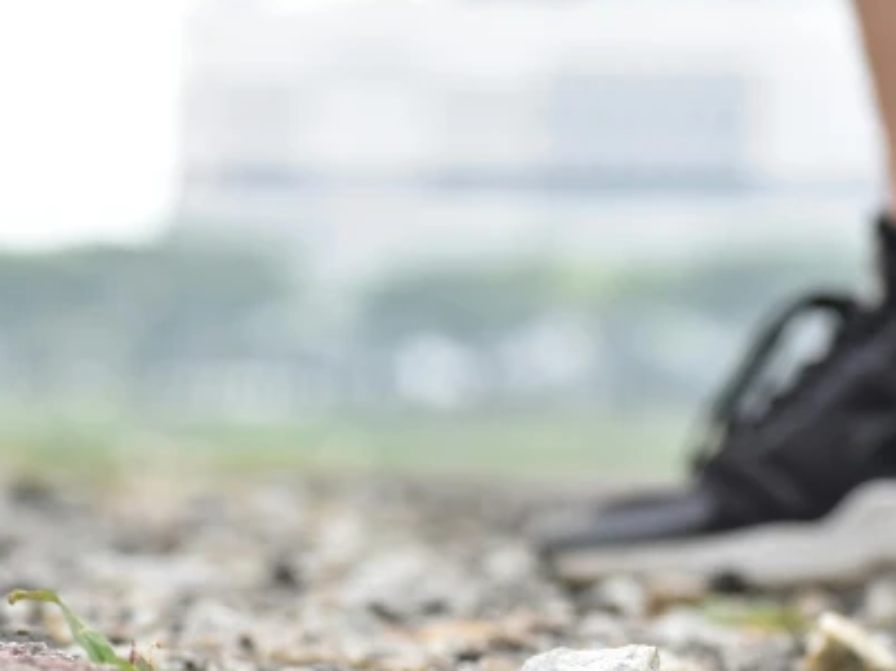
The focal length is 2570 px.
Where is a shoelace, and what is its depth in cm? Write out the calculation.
Location: (765, 384)
Opposite edges: (692, 469), (848, 295)
Size in the image = √((848 - 692)² + (469 - 295)²) = 234 px
True size ≈ 9.5 cm
Distance = focal length · true size / size in the image = 2570 · 9.5 / 234 = 104.3 cm
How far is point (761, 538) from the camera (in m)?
0.981
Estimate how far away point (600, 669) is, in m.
0.661
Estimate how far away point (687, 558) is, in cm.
98.7
